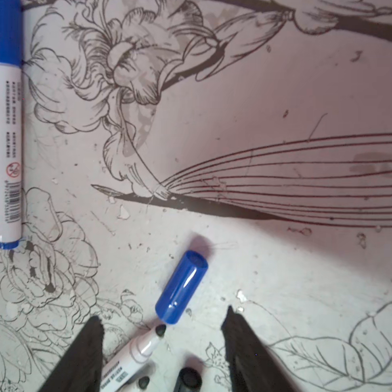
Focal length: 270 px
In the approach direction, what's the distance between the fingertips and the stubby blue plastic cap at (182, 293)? Approximately 33 mm.
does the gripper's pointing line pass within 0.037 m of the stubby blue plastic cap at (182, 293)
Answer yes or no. yes
